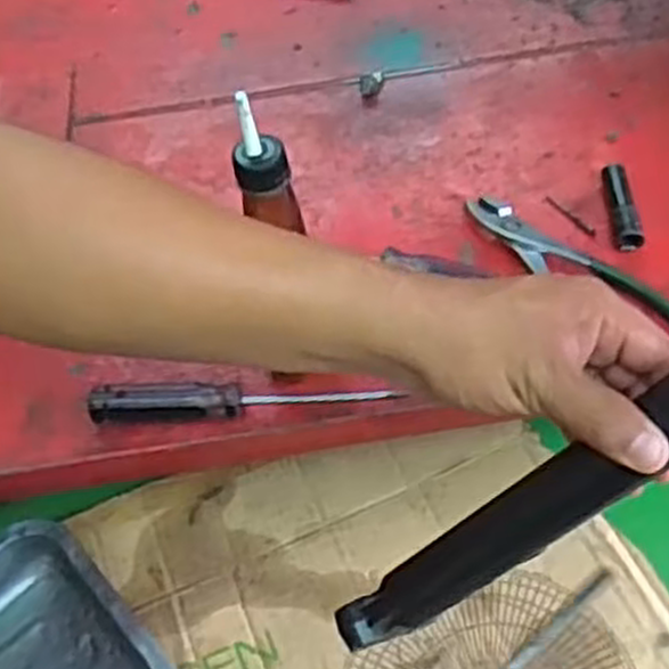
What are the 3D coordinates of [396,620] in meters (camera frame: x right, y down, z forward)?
(0.034, 0.158, 0.502)

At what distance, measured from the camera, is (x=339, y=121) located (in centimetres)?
80.8

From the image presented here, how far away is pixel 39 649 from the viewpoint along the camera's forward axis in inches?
27.37

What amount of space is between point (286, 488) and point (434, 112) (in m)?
0.350

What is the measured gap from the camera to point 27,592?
0.713m

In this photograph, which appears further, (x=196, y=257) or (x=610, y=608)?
(x=610, y=608)

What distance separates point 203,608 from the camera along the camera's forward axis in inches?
27.80

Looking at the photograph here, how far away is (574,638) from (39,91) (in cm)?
66.5

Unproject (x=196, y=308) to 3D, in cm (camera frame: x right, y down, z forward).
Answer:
(-6.2, -1.2, 41.5)

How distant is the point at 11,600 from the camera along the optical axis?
2.340 ft

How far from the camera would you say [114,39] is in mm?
910

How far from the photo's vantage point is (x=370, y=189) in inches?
29.74

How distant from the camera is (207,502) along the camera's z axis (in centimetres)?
75.6

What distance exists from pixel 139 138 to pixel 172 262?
453 mm

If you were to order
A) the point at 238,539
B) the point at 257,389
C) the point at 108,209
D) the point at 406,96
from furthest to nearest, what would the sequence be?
the point at 406,96 → the point at 238,539 → the point at 257,389 → the point at 108,209

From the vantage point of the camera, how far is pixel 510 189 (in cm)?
73.5

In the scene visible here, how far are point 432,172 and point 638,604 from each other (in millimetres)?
375

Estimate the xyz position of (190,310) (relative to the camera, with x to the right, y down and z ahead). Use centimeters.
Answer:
(-6.5, -1.1, 41.6)

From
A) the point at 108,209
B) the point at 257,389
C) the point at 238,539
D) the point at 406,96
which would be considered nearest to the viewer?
the point at 108,209

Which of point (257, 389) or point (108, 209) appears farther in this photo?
point (257, 389)

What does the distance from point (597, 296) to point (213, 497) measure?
440mm

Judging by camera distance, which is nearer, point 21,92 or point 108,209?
point 108,209

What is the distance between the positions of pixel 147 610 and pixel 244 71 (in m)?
0.482
